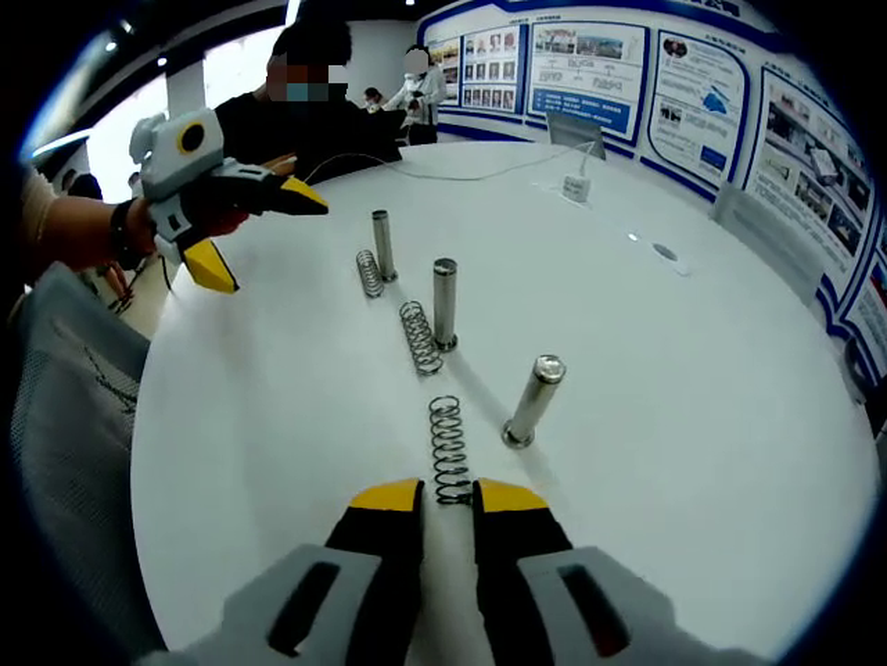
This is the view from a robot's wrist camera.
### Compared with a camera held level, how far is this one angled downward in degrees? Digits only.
46

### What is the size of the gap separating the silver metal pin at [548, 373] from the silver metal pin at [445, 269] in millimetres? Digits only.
59

